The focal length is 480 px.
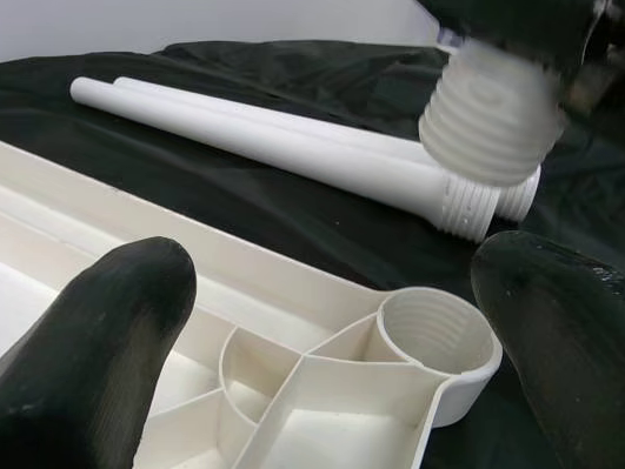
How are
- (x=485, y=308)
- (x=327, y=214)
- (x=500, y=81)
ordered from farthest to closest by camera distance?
(x=327, y=214)
(x=500, y=81)
(x=485, y=308)

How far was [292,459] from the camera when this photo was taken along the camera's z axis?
8.04 inches

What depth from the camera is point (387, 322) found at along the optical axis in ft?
0.814

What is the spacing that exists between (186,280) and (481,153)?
11.2 centimetres

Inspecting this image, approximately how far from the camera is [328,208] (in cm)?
39.6

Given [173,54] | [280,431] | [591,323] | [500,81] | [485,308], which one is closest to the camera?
[591,323]

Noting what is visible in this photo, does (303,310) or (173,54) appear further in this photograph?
(173,54)

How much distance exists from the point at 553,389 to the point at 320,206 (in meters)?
0.326

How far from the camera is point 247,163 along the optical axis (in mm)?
447

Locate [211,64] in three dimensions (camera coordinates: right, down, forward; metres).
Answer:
(-0.157, -0.264, 0.727)

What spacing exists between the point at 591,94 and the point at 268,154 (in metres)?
0.329

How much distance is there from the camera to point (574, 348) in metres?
0.071

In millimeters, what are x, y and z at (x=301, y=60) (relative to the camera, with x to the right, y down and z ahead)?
(-18, -290, 787)

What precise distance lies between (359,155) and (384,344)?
0.204 metres

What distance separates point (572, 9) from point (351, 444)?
0.182 meters

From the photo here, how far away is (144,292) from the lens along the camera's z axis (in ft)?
0.247

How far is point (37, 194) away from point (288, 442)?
0.261 m

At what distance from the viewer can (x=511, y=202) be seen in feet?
1.211

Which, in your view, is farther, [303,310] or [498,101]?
[303,310]

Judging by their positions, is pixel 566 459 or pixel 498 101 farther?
pixel 498 101

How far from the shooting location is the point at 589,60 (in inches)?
4.54

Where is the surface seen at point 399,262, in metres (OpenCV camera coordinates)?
(0.061, 0.020, 0.339)

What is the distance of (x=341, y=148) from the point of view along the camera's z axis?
402mm
